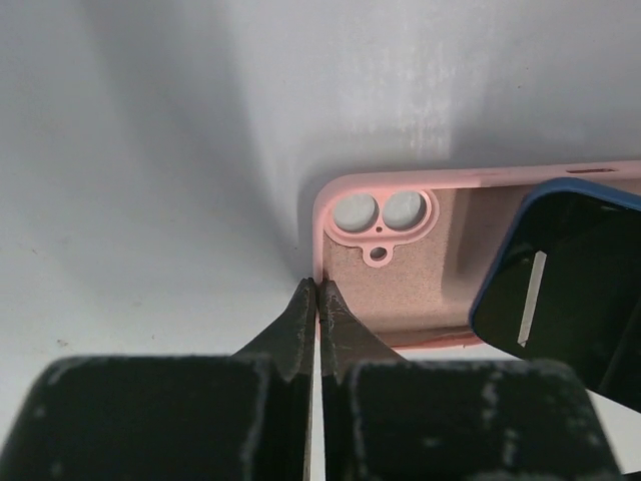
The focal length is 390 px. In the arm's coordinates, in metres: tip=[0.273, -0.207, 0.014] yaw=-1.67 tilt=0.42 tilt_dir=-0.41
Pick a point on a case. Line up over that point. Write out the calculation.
Case: at (411, 271)
Where the gripper would land: (315, 283)
Gap right in the image ~ 0.036 m
Gap up in the image ~ 0.005 m
Image right, in the arm's axes = (cos(yaw), sin(yaw)) = (cos(-1.67), sin(-1.67)) = (-0.099, -0.995)
Image up, in the arm's axes = (-sin(yaw), cos(yaw)) = (0.995, -0.099)
Move = gap right * image right + gap up * image up = 0.036 * (-0.099, -0.995) + 0.005 * (0.995, -0.099) = (0.001, -0.036) m
Target = tip + move = (0.273, -0.207) + (0.001, -0.036) = (0.274, -0.243) m
Distance to move = sqrt(0.001**2 + (-0.036)**2) = 0.036 m
Lined up before the move (within 0.02 m)? 0.036 >= 0.02, so no
